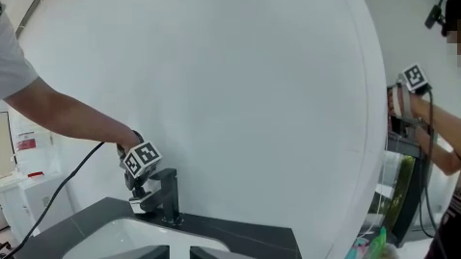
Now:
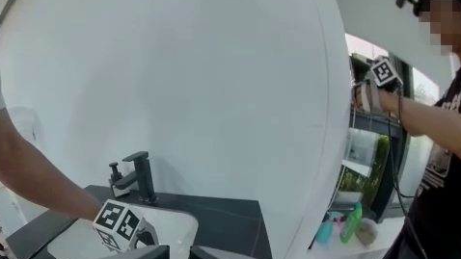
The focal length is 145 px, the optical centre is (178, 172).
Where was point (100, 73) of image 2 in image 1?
[126, 79]
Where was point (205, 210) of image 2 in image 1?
[236, 237]
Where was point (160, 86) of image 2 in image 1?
[194, 97]
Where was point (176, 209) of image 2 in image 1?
[204, 234]
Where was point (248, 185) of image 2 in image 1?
[282, 211]
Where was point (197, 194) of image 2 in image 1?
[225, 217]
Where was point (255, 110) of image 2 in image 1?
[297, 131]
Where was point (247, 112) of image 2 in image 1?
[289, 132]
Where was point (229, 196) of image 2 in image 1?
[260, 222]
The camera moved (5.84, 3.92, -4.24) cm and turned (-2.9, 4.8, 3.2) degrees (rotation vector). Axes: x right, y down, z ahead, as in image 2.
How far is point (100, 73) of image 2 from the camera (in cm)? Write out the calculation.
Match in image 1: (126, 79)
Lens distortion: too large to triangulate
Depth by eye ≈ 46.4 cm
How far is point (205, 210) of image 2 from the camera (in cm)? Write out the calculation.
Match in image 1: (236, 237)
Lens distortion: too large to triangulate
Depth by eye ≈ 44.9 cm
